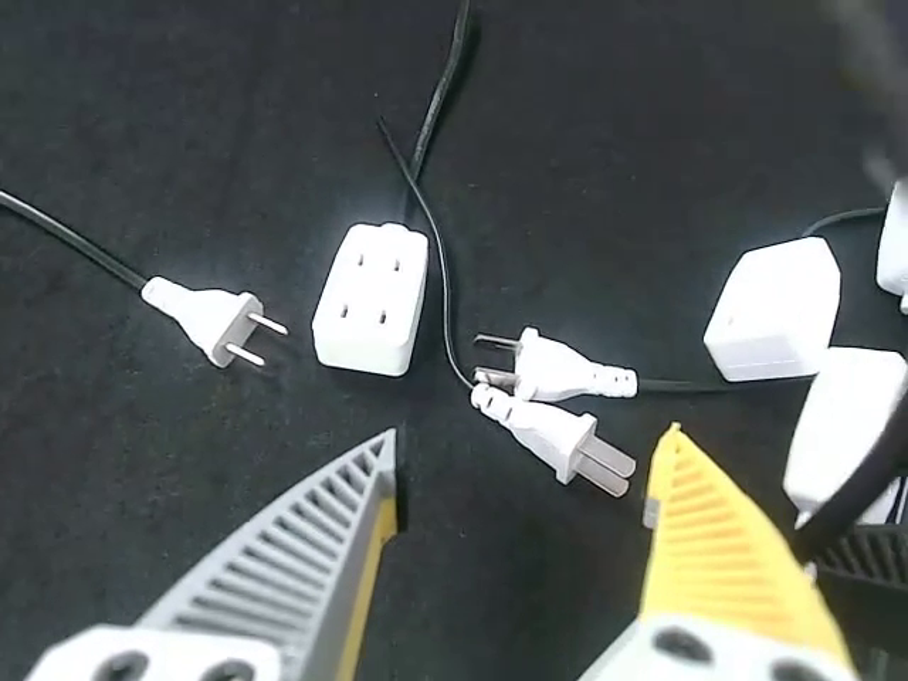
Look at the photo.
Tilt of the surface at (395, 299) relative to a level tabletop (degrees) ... 6°
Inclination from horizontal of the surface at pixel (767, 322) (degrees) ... 31°
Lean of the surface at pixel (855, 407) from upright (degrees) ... 65°
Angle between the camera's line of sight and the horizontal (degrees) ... 63°
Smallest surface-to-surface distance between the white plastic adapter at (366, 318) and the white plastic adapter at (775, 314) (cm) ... 8.8 centimeters
